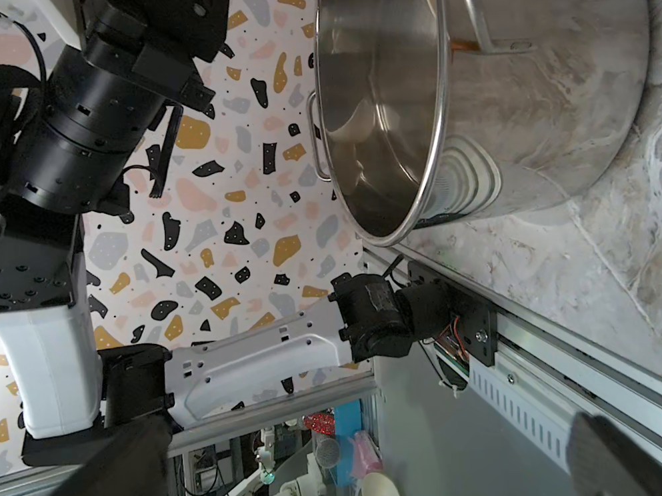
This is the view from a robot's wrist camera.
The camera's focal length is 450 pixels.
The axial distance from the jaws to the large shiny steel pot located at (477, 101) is 182 millimeters.
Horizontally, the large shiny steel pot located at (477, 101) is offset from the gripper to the right.
